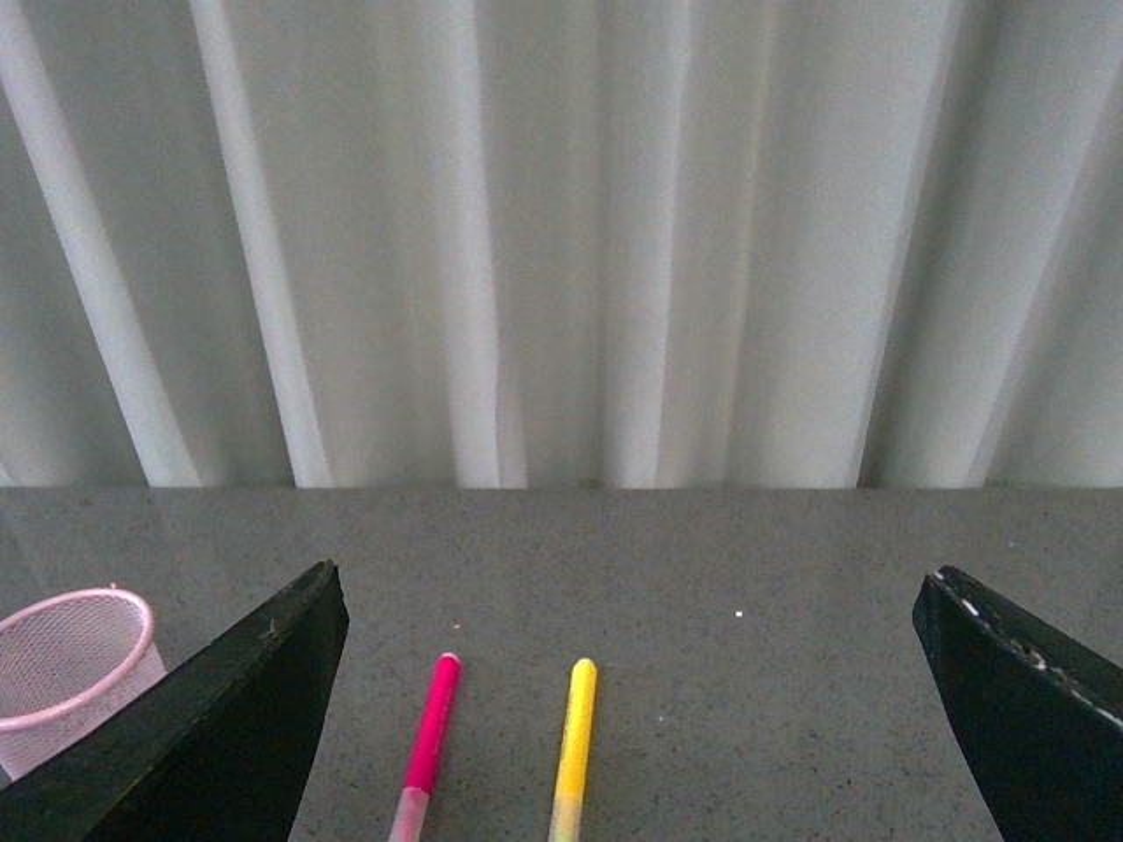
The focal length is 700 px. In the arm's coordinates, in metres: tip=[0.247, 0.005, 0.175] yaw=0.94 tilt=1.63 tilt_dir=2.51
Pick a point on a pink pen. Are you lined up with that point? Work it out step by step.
Pink pen: at (446, 676)
Where the gripper would land if lowered vertically: below the picture
Gap right in the picture ≈ -0.090 m
Gap up in the picture ≈ 0.243 m
Picture right, in the arm's axes = (cos(yaw), sin(yaw)) = (cos(0.94), sin(0.94)) = (0.590, 0.808)
Picture up, in the arm's axes = (-sin(yaw), cos(yaw)) = (-0.808, 0.590)
Move = gap right * picture right + gap up * picture up = -0.090 * (0.590, 0.808) + 0.243 * (-0.808, 0.590) = (-0.249, 0.071) m
Target = tip + move = (0.247, 0.005) + (-0.249, 0.071) = (-0.002, 0.076) m
Length of the move = sqrt((-0.249)^2 + 0.071^2) = 0.259 m
Lined up (within 0.02 m)? 0.259 >= 0.02, so no
